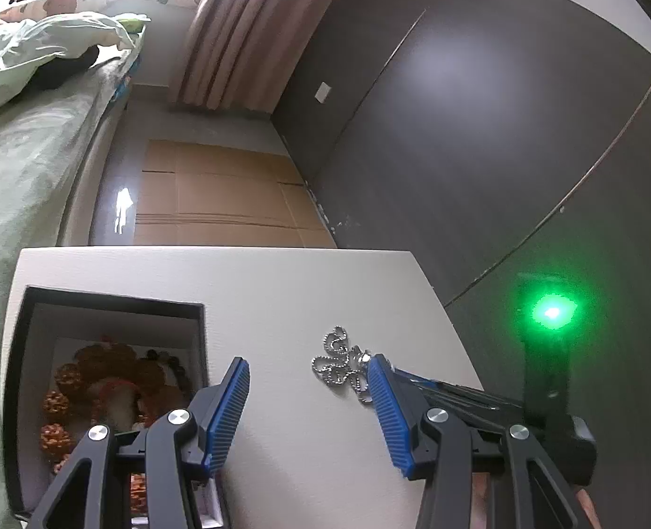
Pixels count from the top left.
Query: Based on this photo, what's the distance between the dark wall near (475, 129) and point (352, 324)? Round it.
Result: about 65 centimeters
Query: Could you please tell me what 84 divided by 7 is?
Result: 84 divided by 7 is 12.
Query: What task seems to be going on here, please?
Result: It looks like a gripper is picking up or placing a silver, butterfly-like ornament on a white surface, perhaps to put it in the open box nearby.
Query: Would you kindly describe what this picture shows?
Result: Two gripper jaws with blue pads reach over a white tabletop holding a shiny silver ornament and an open box of brown beaded items, with a bed, a curtain, flattened cardboard on the floor and a dark wall beyond.
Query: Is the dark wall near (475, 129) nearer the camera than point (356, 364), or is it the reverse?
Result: point (356, 364)
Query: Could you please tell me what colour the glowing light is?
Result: The glowing light is green.
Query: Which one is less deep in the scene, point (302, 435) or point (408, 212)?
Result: point (302, 435)
